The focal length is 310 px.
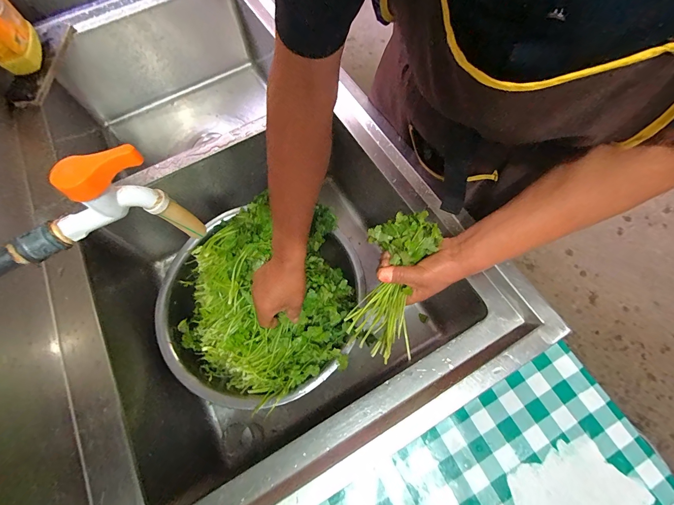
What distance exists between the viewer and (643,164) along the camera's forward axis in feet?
1.020

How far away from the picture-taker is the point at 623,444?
41.6 cm

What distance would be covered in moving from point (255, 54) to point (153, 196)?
90.0 centimetres

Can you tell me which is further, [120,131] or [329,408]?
[120,131]

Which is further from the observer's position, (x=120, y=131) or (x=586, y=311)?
(x=586, y=311)

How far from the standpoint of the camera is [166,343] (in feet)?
1.889

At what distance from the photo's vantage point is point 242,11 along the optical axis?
2.773ft

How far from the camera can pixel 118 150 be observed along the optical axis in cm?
24.4

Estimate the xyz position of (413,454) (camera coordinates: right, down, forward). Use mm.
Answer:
(106, 281, 432)

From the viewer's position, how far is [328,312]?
2.011ft

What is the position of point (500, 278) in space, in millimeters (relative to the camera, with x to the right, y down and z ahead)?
(252, 40, 480)

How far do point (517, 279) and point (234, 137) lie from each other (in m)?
0.563

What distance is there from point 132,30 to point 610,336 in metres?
1.764

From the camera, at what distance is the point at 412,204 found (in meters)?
0.542

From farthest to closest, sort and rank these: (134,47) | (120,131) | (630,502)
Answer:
(120,131) → (134,47) → (630,502)

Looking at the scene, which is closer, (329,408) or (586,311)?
(329,408)

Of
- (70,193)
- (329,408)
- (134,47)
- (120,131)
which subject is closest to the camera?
(70,193)

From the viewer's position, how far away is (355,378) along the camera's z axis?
0.643 m

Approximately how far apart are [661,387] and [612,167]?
117.8 cm

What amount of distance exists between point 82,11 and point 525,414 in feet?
4.099

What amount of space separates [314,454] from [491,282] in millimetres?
353

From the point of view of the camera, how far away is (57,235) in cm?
26.6

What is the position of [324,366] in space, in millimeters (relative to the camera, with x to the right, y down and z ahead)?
(-23, 209, 569)
